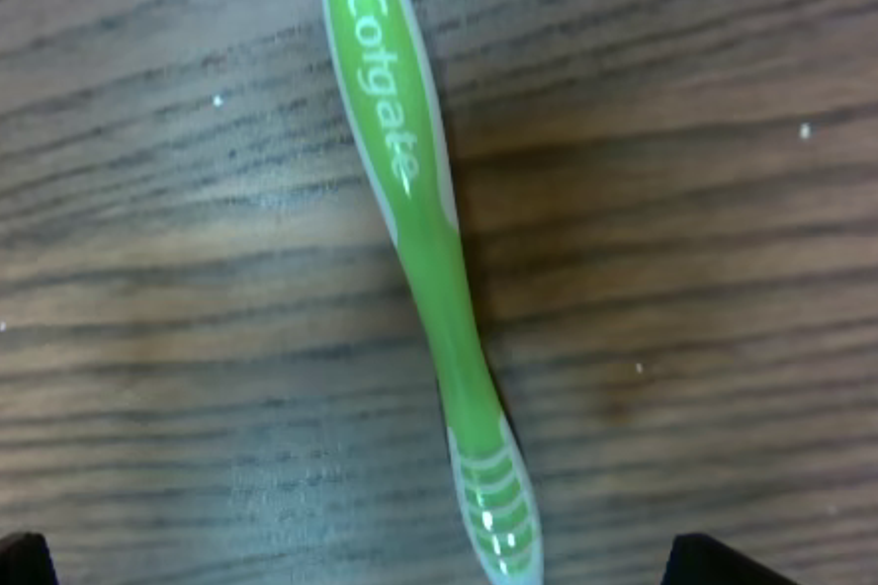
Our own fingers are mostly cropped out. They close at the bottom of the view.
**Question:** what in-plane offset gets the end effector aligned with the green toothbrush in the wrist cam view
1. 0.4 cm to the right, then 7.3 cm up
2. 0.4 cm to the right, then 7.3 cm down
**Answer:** 1. 0.4 cm to the right, then 7.3 cm up

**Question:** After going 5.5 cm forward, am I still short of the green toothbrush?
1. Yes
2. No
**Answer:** 2. No

